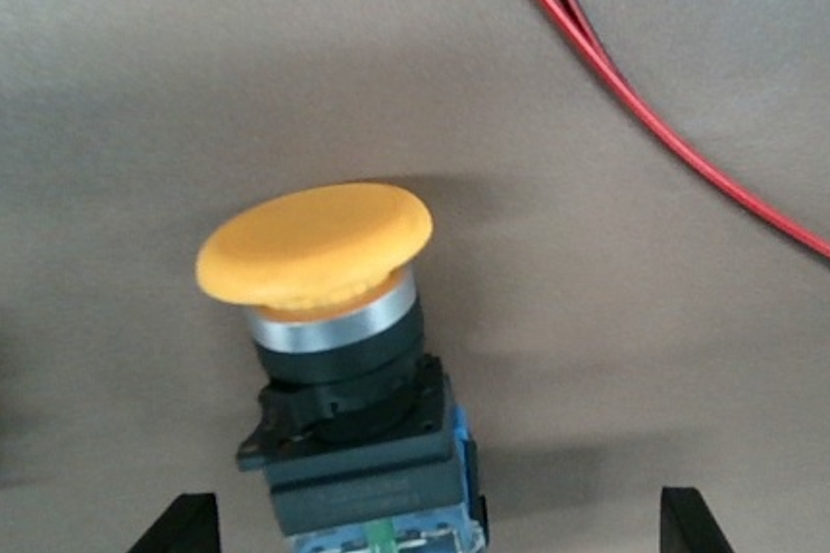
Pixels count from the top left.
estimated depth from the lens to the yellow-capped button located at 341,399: 5.0 in.
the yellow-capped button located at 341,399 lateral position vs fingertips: 0.6 in left.
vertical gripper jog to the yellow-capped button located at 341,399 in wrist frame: 1.4 in up.
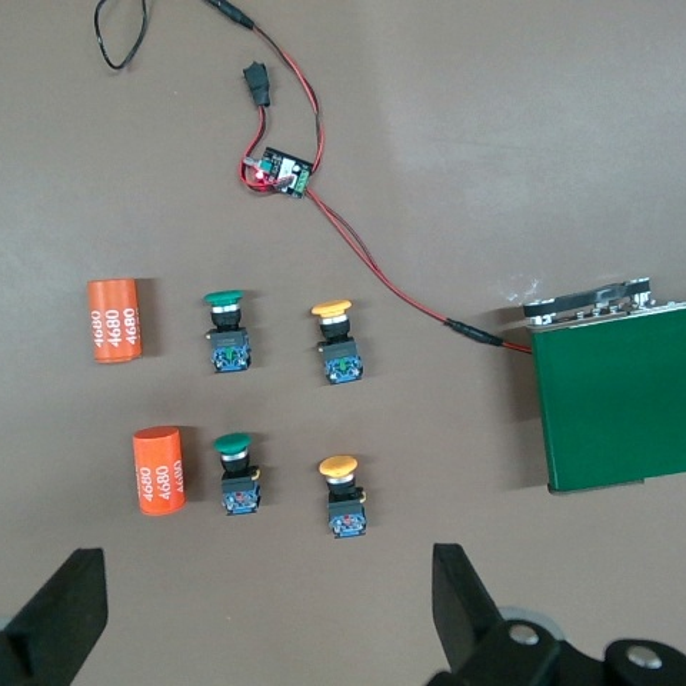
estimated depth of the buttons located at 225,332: 21.5 in.
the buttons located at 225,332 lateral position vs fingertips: 2.8 in left.
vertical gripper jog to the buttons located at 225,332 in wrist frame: 1.8 in up.
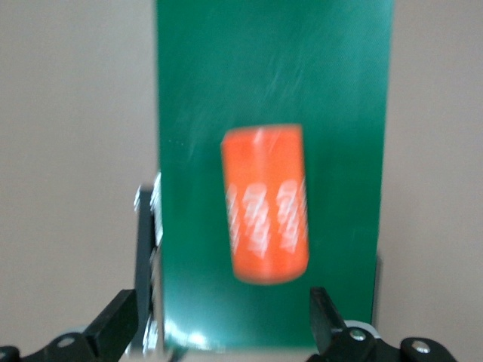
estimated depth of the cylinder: 6.6 in.
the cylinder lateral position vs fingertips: 0.9 in right.
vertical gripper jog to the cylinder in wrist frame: 2.0 in up.
